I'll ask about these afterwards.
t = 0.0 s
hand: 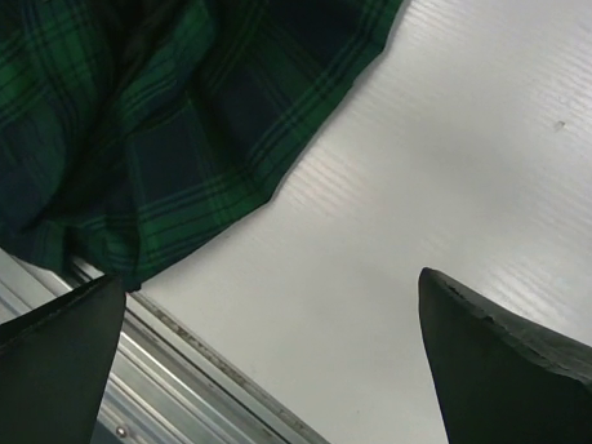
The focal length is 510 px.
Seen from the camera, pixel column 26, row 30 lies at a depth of 0.274 m.
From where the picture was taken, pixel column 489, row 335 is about 0.097 m away.
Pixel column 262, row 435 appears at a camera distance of 0.355 m.
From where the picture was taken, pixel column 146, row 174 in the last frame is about 0.315 m away.
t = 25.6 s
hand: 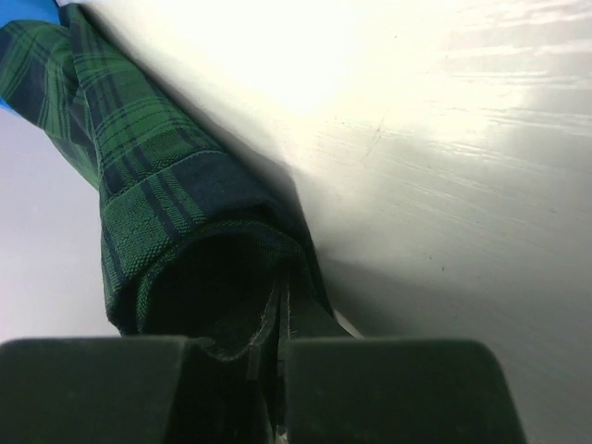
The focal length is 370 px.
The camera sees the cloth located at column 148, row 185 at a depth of 0.134 m.
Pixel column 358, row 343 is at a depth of 0.034 m.
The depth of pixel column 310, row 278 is 0.136 m.
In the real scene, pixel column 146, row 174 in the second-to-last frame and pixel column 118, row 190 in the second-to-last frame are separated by 0.031 m, point to point.
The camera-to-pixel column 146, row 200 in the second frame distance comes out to 0.130 m.
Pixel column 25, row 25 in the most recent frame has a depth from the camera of 0.243 m.
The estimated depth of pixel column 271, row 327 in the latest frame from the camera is 0.084 m.
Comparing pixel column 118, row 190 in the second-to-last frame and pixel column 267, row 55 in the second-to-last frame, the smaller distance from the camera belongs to pixel column 267, row 55 in the second-to-last frame.
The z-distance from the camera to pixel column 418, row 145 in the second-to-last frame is 0.271 m.
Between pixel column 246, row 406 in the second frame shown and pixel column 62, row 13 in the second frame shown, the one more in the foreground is pixel column 246, row 406 in the second frame shown.
